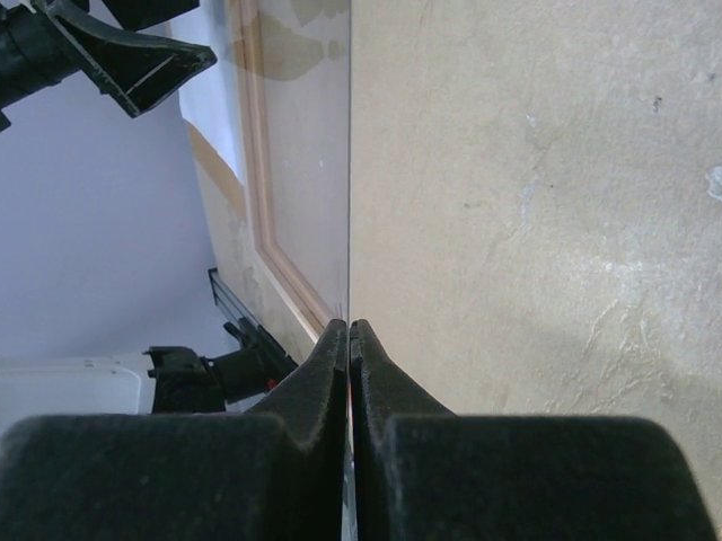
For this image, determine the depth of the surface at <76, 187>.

about 72.3 cm

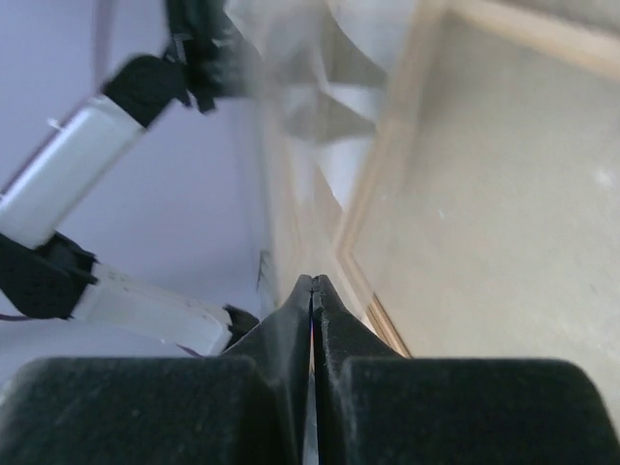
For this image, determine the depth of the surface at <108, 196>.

about 76.9 cm

